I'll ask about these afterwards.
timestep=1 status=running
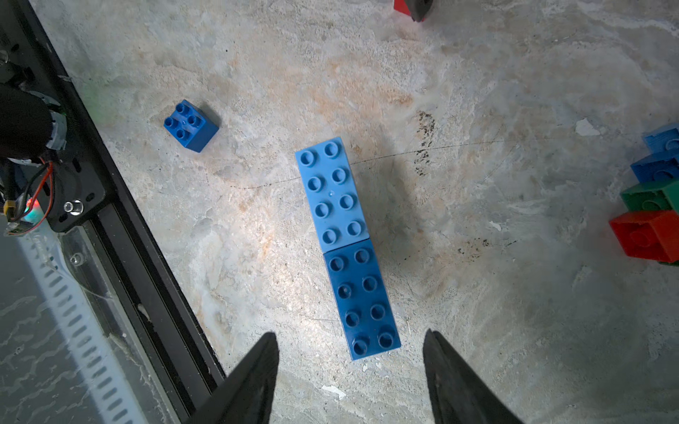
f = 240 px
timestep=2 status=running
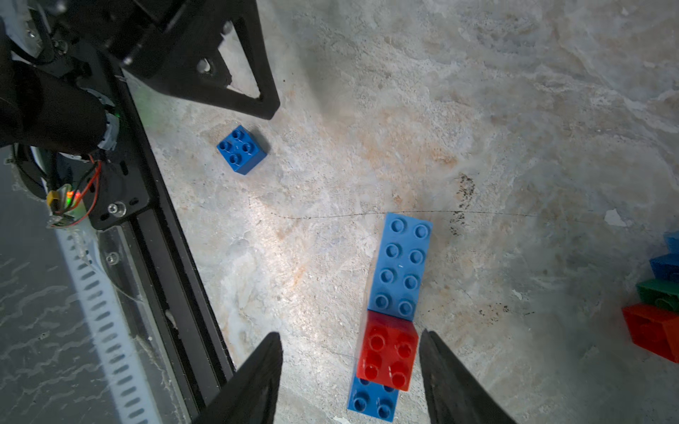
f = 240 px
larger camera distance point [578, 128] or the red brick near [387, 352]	Point [578, 128]
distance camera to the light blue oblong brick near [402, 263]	6.3 inches
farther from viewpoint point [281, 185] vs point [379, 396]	Point [281, 185]
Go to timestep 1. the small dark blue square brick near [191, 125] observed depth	8.7 inches
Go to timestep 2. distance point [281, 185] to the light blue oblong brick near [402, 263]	5.8 inches
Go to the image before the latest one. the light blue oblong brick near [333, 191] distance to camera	5.9 inches
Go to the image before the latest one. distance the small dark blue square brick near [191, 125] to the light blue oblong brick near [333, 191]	6.5 inches
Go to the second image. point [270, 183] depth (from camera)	9.8 inches
